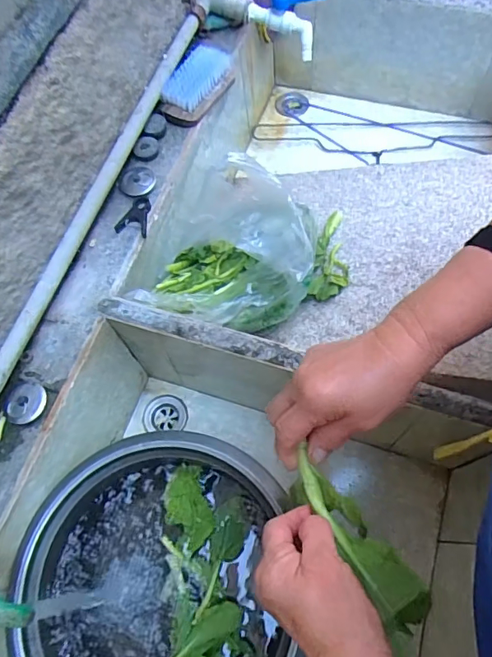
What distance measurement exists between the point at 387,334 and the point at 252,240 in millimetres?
278

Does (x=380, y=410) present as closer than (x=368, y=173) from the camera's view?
Yes

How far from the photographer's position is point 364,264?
0.619m

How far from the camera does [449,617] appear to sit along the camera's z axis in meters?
0.498

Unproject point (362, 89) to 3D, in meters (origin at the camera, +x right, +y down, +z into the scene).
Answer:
(0.226, -0.463, 0.917)

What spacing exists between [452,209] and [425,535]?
0.413 m

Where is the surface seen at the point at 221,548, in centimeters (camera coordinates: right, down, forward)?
(-2.7, 24.9, 53.5)

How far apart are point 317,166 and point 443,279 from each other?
607mm

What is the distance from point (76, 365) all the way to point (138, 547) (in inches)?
8.60

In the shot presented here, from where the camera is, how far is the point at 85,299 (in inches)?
22.20

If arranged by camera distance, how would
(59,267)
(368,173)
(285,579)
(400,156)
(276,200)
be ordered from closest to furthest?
(285,579), (59,267), (276,200), (368,173), (400,156)

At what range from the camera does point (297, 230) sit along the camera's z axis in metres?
0.530

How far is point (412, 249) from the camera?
59.7 centimetres

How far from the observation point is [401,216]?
0.632 meters

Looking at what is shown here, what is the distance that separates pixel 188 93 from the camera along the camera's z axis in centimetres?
64.8

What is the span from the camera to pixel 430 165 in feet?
2.157

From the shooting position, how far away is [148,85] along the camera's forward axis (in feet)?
2.130

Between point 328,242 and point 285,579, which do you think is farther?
point 328,242

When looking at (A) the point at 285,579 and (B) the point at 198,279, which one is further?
(B) the point at 198,279

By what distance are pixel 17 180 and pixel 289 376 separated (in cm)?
33.7

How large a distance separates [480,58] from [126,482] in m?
0.859

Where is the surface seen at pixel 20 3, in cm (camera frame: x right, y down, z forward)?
(-19.4, -28.0, 40.8)

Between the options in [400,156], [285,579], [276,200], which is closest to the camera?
[285,579]
